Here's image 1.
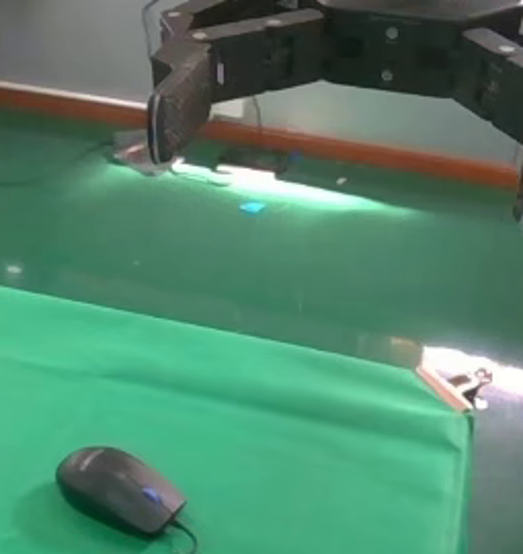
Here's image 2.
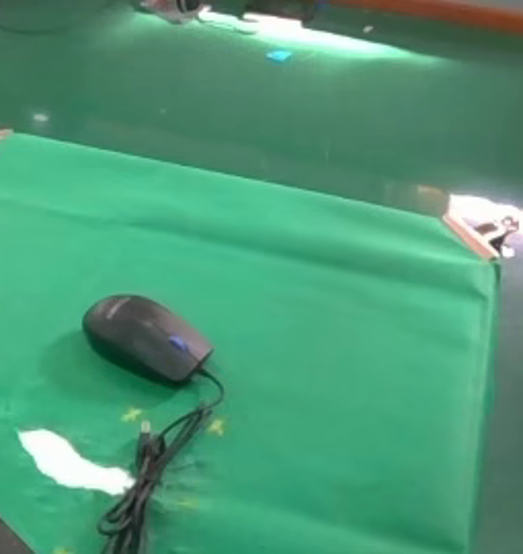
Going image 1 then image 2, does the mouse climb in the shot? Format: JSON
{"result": "yes"}
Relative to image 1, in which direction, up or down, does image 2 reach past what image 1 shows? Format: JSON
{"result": "down"}
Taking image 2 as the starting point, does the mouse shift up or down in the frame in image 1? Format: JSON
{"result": "down"}
